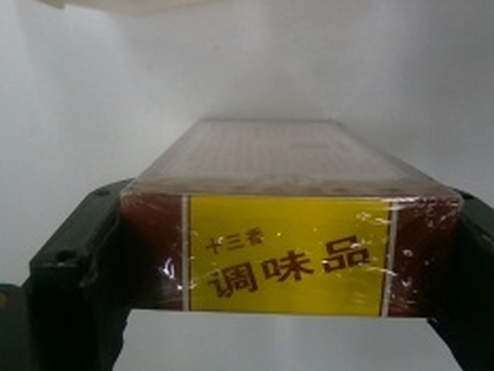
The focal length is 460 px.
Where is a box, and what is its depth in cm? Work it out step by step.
Position in the image: (283, 221)
Endpoints: (121, 212), (454, 221)
Span in pixels = sqrt((454 - 121)^2 + (221 - 212)^2) = 333 px
Real span: about 5.5 cm
Distance from the camera = focal length * real span / span in pixels = 460 * 5.5 / 333 = 7.6 cm
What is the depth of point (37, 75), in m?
0.200
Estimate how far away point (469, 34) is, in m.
0.186
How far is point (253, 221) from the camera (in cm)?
7.0
